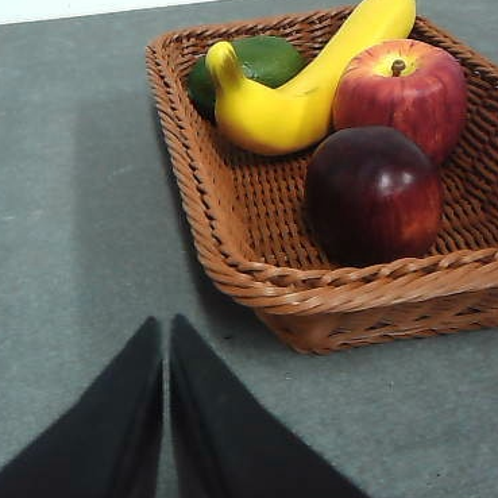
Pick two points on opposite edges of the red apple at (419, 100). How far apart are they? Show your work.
Actual span ≈ 6.7 cm
Opposite edges: (344, 73), (466, 117)
Span in pixels = sqrt((466 - 344)^2 + (117 - 73)^2) = 130 px
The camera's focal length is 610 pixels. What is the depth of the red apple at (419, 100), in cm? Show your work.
Distance = focal length * actual span / span in pixels = 610 * 6.7 / 130 = 31.4 cm
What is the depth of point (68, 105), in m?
0.495
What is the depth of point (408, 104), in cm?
31.3
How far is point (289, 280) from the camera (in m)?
0.214
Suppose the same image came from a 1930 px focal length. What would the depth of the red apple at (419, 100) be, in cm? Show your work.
Distance = focal length * actual span / span in pixels = 1930 * 6.7 / 130 = 99.5 cm
